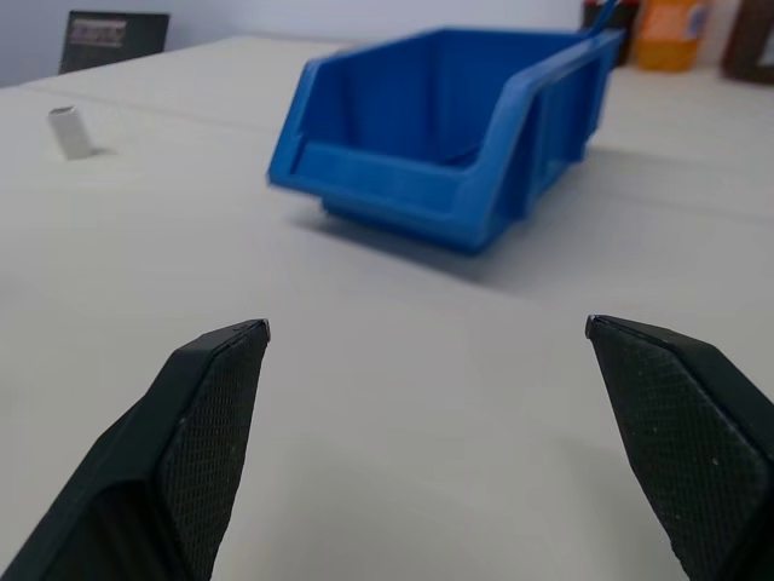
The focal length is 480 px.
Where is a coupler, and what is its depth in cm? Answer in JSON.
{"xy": [71, 132], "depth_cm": 35.4}
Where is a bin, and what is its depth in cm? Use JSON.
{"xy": [448, 115], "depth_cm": 33.5}
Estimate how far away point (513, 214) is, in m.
0.219
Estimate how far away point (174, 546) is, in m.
0.060
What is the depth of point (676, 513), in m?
0.072
